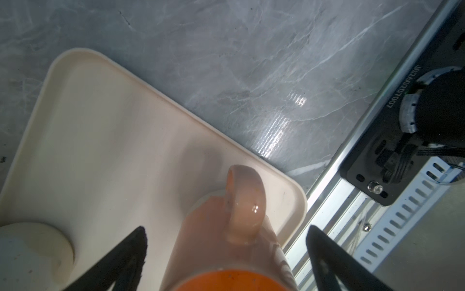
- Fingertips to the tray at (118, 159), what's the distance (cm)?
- approx. 13.4 centimeters
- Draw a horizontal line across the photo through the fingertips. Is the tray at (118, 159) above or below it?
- above
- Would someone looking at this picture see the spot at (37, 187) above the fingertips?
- yes
